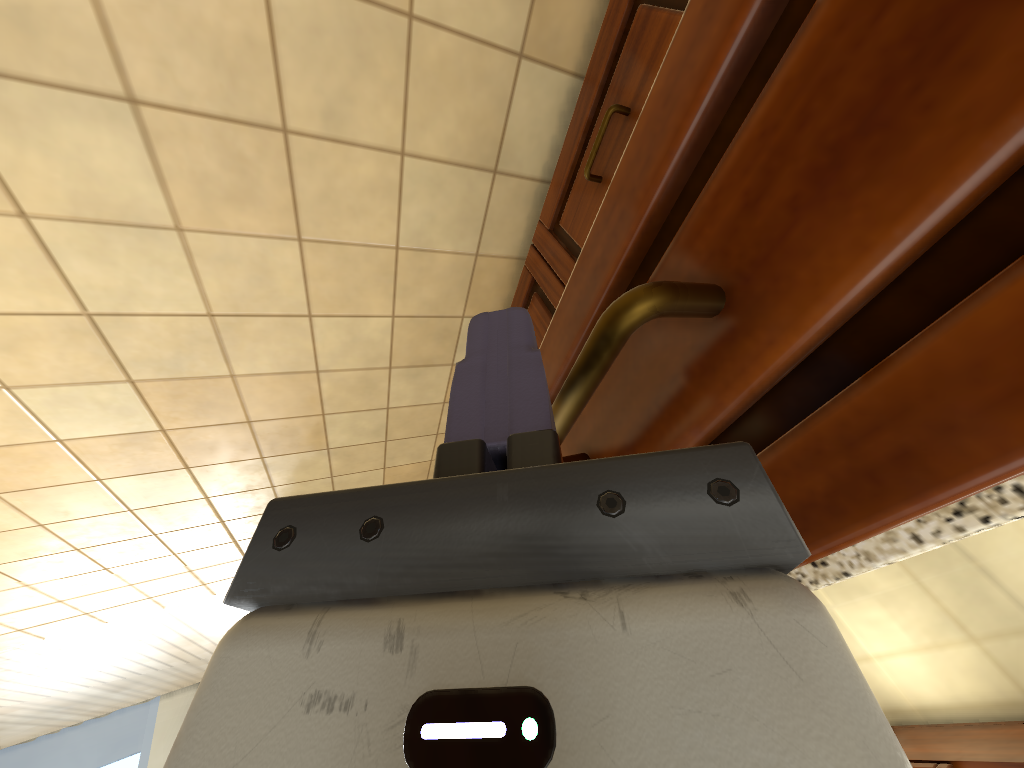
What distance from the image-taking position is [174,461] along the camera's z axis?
3.617ft

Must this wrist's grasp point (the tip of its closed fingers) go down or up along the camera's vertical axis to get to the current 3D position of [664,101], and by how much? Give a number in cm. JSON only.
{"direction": "up", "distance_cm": 8.7}

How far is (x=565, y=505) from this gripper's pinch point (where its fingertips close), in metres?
0.08

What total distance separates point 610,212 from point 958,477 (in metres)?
0.13

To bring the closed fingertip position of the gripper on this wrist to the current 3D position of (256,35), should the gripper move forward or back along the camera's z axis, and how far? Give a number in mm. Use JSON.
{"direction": "forward", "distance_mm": 413}

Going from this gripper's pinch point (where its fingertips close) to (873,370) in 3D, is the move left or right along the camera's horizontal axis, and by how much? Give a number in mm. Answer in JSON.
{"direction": "right", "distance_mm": 84}

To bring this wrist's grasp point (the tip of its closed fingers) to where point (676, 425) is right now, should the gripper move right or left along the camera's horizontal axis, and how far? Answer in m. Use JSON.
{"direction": "right", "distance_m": 0.062}

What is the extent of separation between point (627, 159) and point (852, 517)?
0.14 metres

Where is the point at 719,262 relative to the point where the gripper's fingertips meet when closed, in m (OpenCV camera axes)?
(0.067, -0.027, -0.016)

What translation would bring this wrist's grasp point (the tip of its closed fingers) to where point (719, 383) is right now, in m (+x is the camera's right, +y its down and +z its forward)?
(0.069, 0.012, -0.013)

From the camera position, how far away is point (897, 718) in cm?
78.1

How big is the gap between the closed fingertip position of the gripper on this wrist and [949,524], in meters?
0.39

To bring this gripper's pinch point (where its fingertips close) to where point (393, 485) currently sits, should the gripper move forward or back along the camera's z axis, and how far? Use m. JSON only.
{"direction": "back", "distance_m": 0.059}

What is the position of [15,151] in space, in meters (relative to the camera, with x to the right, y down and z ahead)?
(-0.749, -0.351, 0.545)

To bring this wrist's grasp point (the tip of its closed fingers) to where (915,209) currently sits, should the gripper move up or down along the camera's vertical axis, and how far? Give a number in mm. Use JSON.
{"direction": "up", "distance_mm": 25}

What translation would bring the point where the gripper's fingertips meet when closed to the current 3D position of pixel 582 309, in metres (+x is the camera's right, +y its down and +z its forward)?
(0.035, -0.025, 0.045)

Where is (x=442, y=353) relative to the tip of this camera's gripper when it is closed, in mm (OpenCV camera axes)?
(-223, -86, 1030)

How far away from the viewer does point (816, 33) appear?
0.09 m

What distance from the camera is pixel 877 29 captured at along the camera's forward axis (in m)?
0.08

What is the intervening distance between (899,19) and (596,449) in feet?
0.51
